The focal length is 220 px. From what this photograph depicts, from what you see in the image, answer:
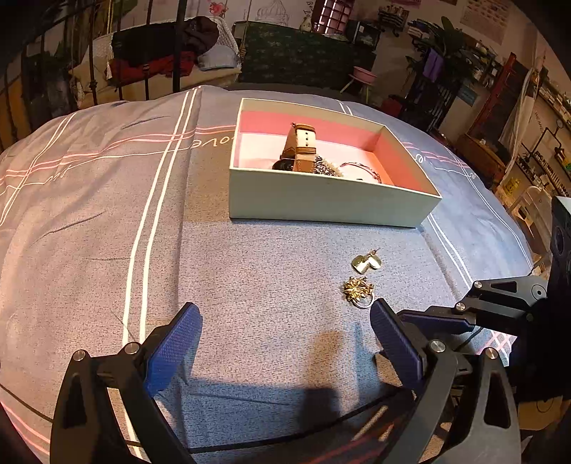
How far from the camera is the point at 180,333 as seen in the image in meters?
0.084

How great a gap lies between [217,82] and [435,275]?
4.872 feet

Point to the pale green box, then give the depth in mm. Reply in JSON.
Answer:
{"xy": [321, 200], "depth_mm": 166}

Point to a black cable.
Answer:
(286,437)

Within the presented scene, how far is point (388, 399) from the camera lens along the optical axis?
0.333 feet

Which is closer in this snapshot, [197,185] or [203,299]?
[203,299]

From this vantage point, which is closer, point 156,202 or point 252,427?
point 252,427

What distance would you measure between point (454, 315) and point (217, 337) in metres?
0.153

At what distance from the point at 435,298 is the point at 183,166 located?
286mm

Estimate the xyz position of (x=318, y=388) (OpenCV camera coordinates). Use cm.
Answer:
(1.9, 8.4, 10.4)

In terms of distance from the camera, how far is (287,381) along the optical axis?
10.4cm

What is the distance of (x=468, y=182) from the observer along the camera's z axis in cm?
37.7

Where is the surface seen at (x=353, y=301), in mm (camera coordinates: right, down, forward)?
(48, 43, 145)

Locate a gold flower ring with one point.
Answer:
(358, 291)

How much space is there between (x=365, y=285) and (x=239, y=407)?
120 mm

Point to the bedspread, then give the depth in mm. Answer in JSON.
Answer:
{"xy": [107, 214], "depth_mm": 154}

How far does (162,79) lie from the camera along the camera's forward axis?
0.864 m

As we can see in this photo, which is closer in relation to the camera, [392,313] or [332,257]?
[392,313]

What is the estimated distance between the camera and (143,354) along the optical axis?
61 mm

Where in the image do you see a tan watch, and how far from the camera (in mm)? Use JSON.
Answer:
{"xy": [302, 146], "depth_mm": 167}

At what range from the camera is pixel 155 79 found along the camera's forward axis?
2.758 ft

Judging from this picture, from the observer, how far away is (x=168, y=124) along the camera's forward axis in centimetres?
26.2
